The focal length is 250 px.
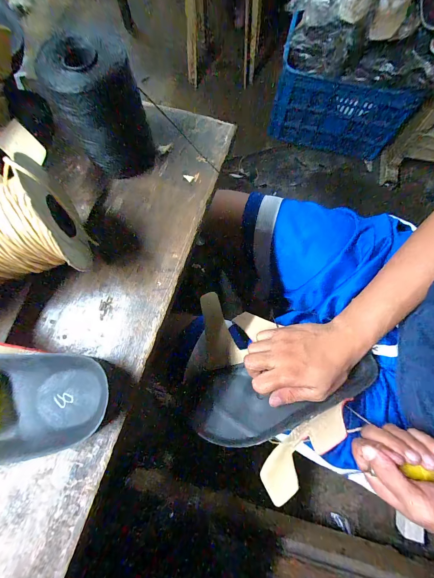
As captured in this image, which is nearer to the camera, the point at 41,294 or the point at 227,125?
the point at 41,294

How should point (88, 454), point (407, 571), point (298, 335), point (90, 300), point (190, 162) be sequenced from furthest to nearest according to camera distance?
point (407, 571) → point (298, 335) → point (190, 162) → point (90, 300) → point (88, 454)

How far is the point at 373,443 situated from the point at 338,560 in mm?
593

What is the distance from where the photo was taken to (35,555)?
198mm

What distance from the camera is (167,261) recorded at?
0.268m

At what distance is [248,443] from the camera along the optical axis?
0.302 meters

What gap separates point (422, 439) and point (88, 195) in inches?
18.02

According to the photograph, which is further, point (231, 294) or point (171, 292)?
point (231, 294)

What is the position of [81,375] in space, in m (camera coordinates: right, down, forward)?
(-0.121, 0.077, 0.224)

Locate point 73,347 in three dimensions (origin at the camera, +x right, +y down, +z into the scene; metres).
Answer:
(-0.139, 0.056, 0.243)

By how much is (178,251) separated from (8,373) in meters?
0.187

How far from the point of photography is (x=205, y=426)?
324mm

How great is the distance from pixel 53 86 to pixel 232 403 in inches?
16.06

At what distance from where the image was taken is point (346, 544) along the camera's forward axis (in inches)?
25.42

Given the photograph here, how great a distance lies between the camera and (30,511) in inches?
8.09

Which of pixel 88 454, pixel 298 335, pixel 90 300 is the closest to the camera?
pixel 88 454

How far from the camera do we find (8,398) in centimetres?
21.4

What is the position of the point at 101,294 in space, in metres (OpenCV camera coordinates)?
(-0.120, 0.006, 0.260)

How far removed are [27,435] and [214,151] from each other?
0.340m

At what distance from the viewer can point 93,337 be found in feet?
0.809

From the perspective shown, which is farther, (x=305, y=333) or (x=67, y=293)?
(x=305, y=333)

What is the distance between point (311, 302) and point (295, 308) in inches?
1.29

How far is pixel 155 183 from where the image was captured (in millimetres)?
298
